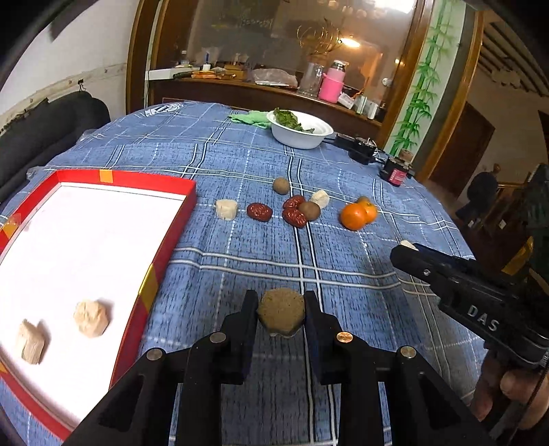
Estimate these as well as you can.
(1) Checking: how far is the red tray at (127, 178) from my camera right now?
(A) 35.1 cm
(B) 20.1 cm
Solution: B
(2) distance from camera to the tan chunk at (281, 316)?
(A) 19.9 cm
(B) 37.5 cm
(C) 5.6 cm
(D) 10.5 cm
Solution: D
(3) How far does pixel (393, 362) lie from the point of view of this shot?
(A) 2.5 cm
(B) 4.1 cm
(C) 1.6 cm
(D) 6.5 cm
Solution: D
(4) Where along the depth axis is pixel (373, 282), counting from the camera?
(A) 20.2 cm
(B) 42.6 cm
Solution: A
(5) Pixel (420, 349) or pixel (245, 373): which one is nearer the camera?
(A) pixel (420, 349)
(B) pixel (245, 373)
Solution: B
(6) How far does pixel (419, 144) lie from the point of view of this shot?
(A) 34.1 cm
(B) 74.8 cm
Solution: B
(7) which is deeper pixel (427, 273) or pixel (393, 310)
(A) pixel (393, 310)
(B) pixel (427, 273)
Solution: A
(8) In the actual world, the tan chunk at (281, 316) is how far from pixel (419, 144)?
(A) 106.3 cm
(B) 73.2 cm
Solution: A
